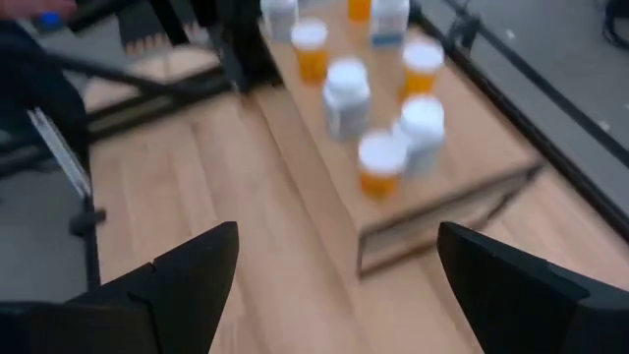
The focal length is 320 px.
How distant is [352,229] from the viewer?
489 millimetres

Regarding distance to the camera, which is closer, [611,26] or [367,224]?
[367,224]

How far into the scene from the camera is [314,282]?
0.458m

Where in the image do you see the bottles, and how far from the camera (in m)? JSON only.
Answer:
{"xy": [381, 164], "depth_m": 0.295}

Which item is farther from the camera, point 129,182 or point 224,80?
point 224,80

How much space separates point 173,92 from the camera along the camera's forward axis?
0.601 m

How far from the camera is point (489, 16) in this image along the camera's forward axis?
192.8cm

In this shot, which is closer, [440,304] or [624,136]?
[440,304]

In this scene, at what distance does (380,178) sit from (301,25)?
0.723ft

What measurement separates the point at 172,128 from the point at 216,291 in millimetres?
597

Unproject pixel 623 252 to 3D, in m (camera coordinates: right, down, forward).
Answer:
(0.432, 0.101, 0.440)

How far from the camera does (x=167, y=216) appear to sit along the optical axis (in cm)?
52.8

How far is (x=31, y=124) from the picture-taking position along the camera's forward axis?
21.13 inches

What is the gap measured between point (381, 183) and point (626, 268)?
0.389 meters

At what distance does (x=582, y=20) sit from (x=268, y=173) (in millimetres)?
2250

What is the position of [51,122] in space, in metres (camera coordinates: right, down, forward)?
(-0.443, -0.097, 0.538)

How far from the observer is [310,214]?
0.507 m

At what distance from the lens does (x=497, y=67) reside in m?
1.723
